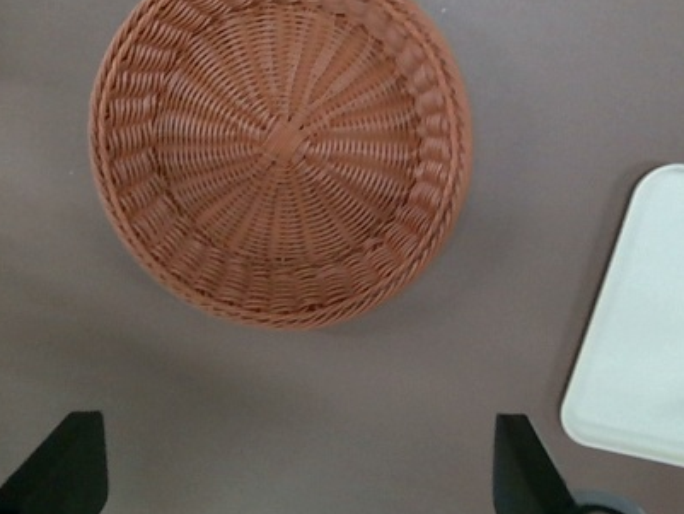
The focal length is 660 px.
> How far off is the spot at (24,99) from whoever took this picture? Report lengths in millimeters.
approx. 555 mm
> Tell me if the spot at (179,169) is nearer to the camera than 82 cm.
yes
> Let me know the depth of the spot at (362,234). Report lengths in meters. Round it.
approx. 0.56 m
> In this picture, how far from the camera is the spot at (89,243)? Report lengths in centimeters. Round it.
approx. 59 cm
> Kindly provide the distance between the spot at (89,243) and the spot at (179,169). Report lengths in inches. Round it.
approx. 4 in
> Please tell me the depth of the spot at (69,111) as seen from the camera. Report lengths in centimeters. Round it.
approx. 56 cm
